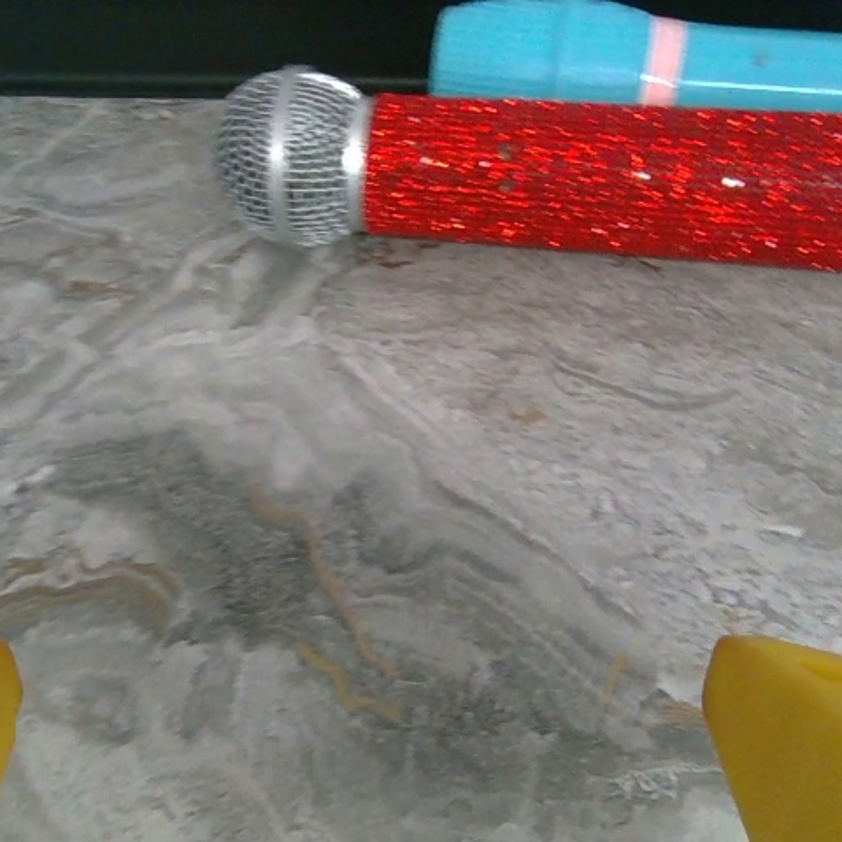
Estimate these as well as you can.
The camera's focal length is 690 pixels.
the red microphone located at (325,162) alignment move from the gripper axis ... left 9 millimeters, up 55 millimeters
jaw tips to the red microphone forward along the tool axis ... 129 millimeters
